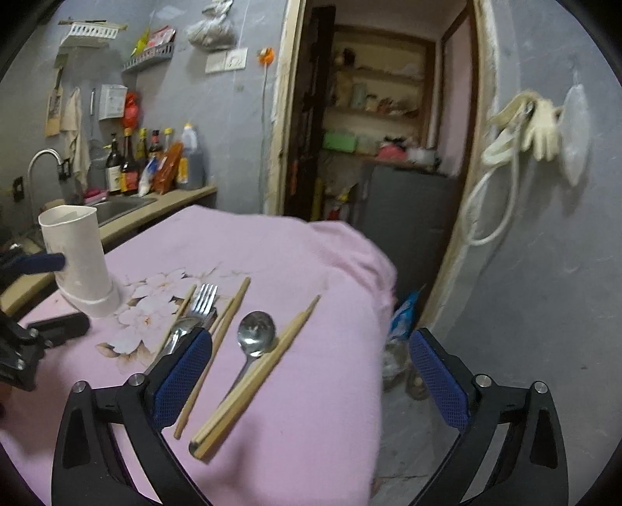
Query: quick q: the open doorway near (381, 136) under 1 metre from the cam? Answer yes or no.
Result: No
Query: How far does point (413, 262) sit from point (313, 371) (meters)? Roughly is fine.
Result: Roughly 1.15 metres
Query: How far is point (438, 258) from me, looking through this camera (meters)? Roughly is fine.
Result: Roughly 0.92 metres
Query: Can you see whether point (411, 195) or the sink near (117, 206) is farther from the camera?
Result: Point (411, 195)
Query: Compute the depth of point (315, 160) in camera coordinates. Answer in meters. Roughly is fine.
Result: Roughly 1.57 metres
Query: i need the depth for point (416, 255)
Answer in meters. Roughly is fine.
Result: Roughly 1.19 metres
Query: How far apart are the open doorway near (381, 136) and the sink near (117, 206) in real space, point to point (meters)? Roughly is fine.
Result: Roughly 1.92 metres
